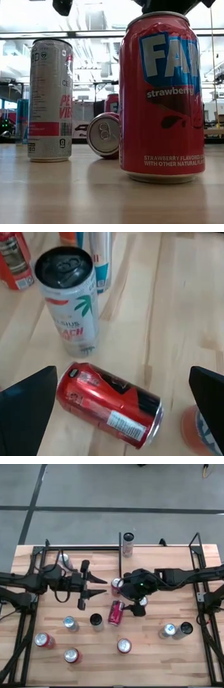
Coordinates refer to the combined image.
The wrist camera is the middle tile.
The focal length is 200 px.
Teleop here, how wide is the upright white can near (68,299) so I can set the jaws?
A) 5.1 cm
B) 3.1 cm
A

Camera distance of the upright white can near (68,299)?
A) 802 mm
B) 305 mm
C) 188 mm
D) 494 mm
C

